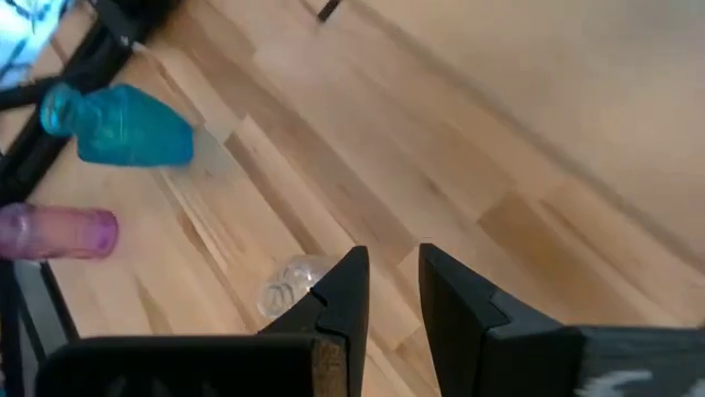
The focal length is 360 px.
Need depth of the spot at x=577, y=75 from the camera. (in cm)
Estimated at 27.3 cm.

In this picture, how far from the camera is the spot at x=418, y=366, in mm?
Estimated at 291 mm.

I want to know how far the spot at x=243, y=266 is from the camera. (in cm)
About 37.0 cm.

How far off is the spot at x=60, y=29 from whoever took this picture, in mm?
Depth: 557 mm.

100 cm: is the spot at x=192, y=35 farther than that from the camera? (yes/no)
no

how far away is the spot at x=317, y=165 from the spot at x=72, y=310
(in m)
About 0.398 m.

